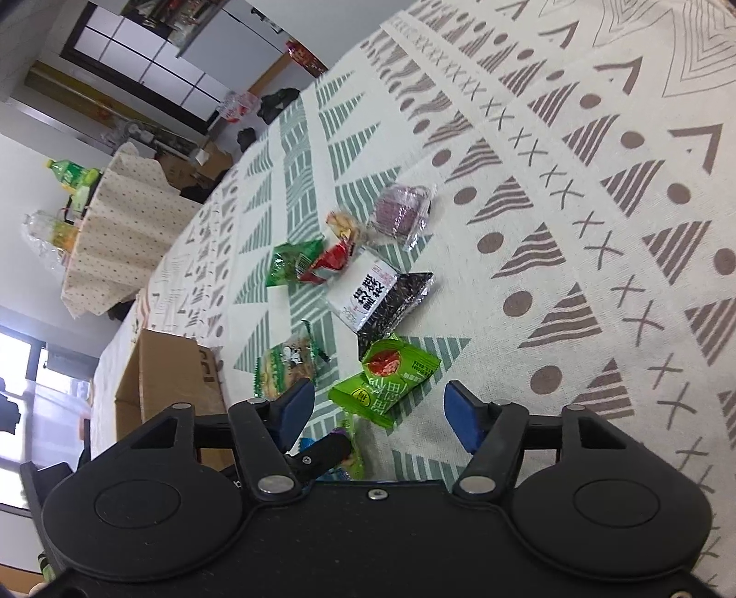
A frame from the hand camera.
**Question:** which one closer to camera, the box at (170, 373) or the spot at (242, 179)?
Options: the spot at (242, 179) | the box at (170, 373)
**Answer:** the box at (170, 373)

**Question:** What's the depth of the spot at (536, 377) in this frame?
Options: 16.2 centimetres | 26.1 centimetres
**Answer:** 16.2 centimetres

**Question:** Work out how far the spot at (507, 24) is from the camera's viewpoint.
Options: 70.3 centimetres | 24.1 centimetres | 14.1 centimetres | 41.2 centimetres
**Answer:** 24.1 centimetres

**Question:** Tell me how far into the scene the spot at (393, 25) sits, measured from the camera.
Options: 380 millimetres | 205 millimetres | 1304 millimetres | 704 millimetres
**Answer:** 380 millimetres

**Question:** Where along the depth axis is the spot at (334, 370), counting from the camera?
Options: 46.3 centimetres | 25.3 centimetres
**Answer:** 25.3 centimetres

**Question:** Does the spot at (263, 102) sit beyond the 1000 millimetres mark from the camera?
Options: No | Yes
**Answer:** Yes

